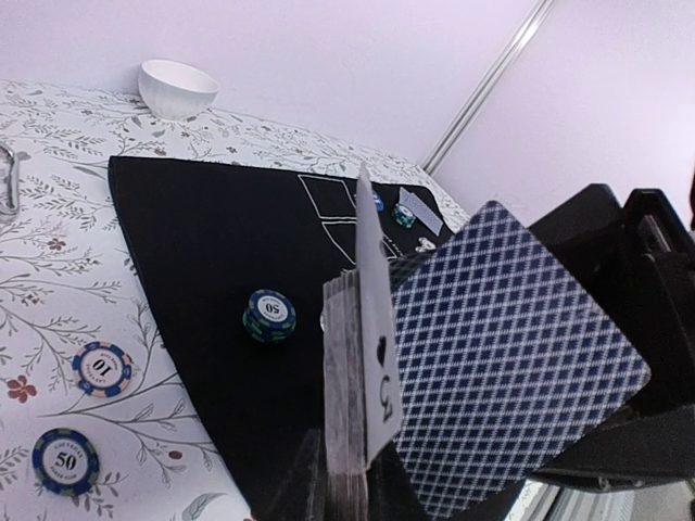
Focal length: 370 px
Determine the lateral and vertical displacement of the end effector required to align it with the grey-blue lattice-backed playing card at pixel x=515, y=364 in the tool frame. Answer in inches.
Right 1.6in, up 1.1in
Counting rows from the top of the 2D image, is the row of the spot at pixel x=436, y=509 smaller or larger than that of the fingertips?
Larger
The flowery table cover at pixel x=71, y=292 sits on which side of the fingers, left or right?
Left
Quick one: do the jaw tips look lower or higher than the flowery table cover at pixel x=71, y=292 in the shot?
Lower
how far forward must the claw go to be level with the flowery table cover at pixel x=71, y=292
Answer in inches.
~4.7in
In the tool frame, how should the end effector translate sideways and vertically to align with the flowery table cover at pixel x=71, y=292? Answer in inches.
Left 7.8in, down 1.2in
